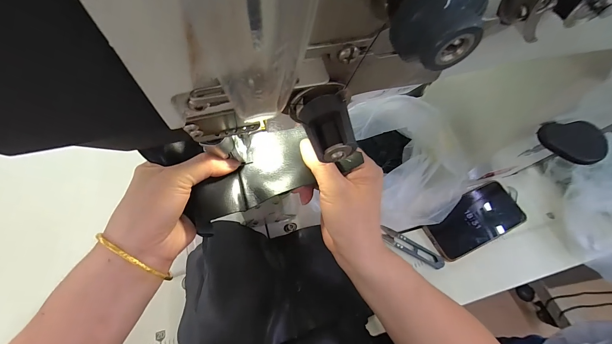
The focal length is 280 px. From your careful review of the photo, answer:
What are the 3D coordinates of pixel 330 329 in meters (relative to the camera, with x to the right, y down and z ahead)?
(0.029, 0.189, 0.328)

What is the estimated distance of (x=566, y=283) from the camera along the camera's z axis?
93.4 centimetres

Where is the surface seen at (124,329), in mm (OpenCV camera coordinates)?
(-143, 125, 218)

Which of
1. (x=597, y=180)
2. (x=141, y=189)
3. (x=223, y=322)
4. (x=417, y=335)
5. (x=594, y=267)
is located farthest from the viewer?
(x=594, y=267)

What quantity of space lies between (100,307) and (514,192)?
0.559 metres

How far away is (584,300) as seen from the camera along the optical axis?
2.568ft

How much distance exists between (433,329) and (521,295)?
3.904ft

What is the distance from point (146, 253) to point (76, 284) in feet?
0.166

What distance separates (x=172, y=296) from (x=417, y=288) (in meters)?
0.302

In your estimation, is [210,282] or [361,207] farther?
[210,282]

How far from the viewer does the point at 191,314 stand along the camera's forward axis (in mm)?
345

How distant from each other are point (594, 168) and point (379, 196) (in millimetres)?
438

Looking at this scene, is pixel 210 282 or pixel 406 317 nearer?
pixel 406 317

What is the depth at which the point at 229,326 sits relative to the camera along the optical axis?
0.303 m

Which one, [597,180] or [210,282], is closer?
[210,282]

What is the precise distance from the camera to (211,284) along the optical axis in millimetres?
337

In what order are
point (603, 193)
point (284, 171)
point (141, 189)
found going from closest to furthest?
point (141, 189), point (284, 171), point (603, 193)

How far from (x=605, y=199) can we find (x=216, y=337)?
538mm

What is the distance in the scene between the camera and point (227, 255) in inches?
13.20

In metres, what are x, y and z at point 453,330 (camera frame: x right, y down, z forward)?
(0.151, 0.163, 0.282)

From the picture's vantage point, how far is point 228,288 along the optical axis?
0.321 metres

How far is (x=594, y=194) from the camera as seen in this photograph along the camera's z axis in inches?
15.48

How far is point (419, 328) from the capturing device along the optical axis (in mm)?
273
